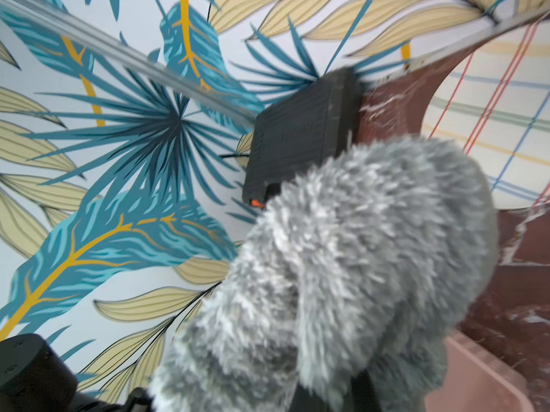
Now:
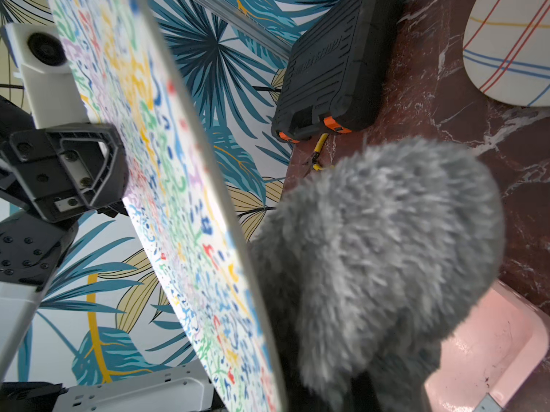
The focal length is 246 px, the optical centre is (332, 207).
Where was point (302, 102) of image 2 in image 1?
[276, 177]
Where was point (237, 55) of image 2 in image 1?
[201, 127]
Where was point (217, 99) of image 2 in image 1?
[183, 172]
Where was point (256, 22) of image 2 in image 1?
[219, 96]
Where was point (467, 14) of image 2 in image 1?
[419, 118]
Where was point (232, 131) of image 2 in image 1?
[200, 202]
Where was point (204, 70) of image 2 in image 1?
[168, 146]
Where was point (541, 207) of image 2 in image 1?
[501, 285]
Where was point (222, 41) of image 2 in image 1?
[184, 116]
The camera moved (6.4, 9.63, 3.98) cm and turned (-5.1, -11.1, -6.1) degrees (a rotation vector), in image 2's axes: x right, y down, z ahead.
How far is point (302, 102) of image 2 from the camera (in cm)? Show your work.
Same point in image 1: (276, 177)
Lens distortion: small, but non-square pixels can throw off triangulation
Depth: about 57.8 cm
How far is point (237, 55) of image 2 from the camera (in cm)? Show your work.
Same point in image 1: (201, 127)
Lens distortion: small, but non-square pixels can throw off triangulation
Depth: about 71.3 cm
